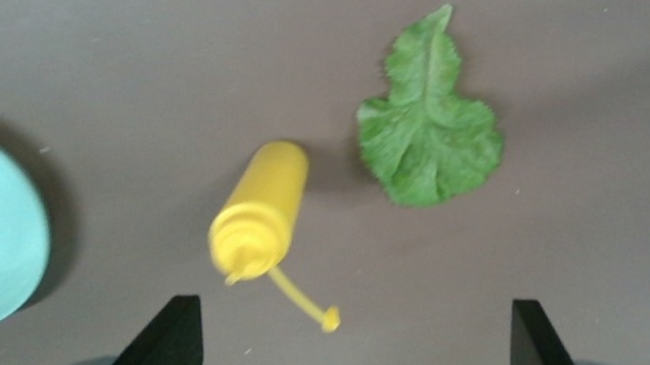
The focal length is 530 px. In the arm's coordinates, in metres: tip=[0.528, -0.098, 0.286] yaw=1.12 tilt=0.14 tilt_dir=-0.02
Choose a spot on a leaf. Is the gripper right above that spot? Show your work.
Leaf: at (429, 143)
Where the gripper would land: (359, 110)
Error right in the picture ≈ 0.058 m
Error up in the picture ≈ -0.030 m
Picture right, in the arm's axes = (cos(yaw), sin(yaw)) = (cos(1.12), sin(1.12)) = (0.436, 0.900)
Picture up, in the arm's axes = (-sin(yaw), cos(yaw)) = (-0.900, 0.436)
Move = error right × picture right + error up × picture up = 0.058 × (0.436, 0.900) + (-0.030) × (-0.900, 0.436) = (0.052, 0.039) m
Target = tip + move = (0.528, -0.098) + (0.052, 0.039) = (0.580, -0.059) m
Length of the move = √(0.052² + 0.039²) = 0.065 m
Lined up (within 0.02 m)? 0.065 ≥ 0.02, so no
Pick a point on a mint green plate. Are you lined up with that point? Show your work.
Mint green plate: at (3, 229)
Where the gripper would land: (359, 110)
Error right in the picture ≈ -0.306 m
Error up in the picture ≈ -0.096 m
Picture right, in the arm's axes = (cos(yaw), sin(yaw)) = (cos(1.12), sin(1.12)) = (0.436, 0.900)
Picture up, in the arm's axes = (-sin(yaw), cos(yaw)) = (-0.900, 0.436)
Move = error right × picture right + error up × picture up = -0.306 × (0.436, 0.900) + (-0.096) × (-0.900, 0.436) = (-0.047, -0.317) m
Target = tip + move = (0.528, -0.098) + (-0.047, -0.317) = (0.481, -0.415) m
Length of the move = √((-0.047)² + (-0.317)²) = 0.320 m
Lined up (within 0.02 m)? 0.320 ≥ 0.02, so no
